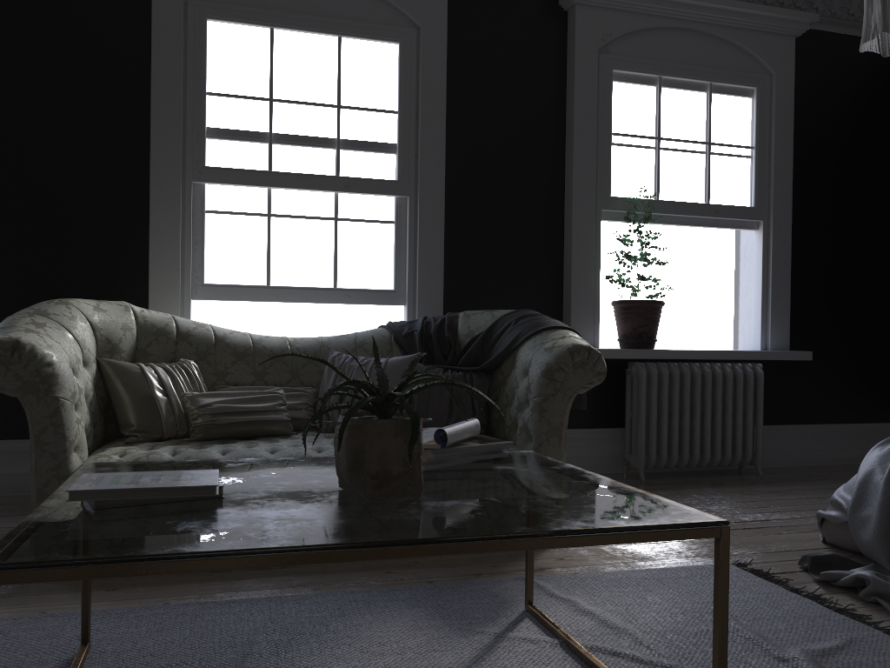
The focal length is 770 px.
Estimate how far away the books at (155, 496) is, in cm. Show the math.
Edge pixels: (70, 500), (222, 493)
Real size ≈ 36.1 cm
Size in pixels = √((222 - 70)² + (500 - 493)²) = 152 px
Distance = focal length · real size / size in pixels = 770 · 36.1 / 152 = 182.9 cm
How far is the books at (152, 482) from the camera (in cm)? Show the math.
Edge pixels: (68, 488), (217, 483)
Real size ≈ 34.1 cm
Size in pixels = √((217 - 68)² + (488 - 483)²) = 149 px
Distance = focal length · real size / size in pixels = 770 · 34.1 / 149 = 176.2 cm
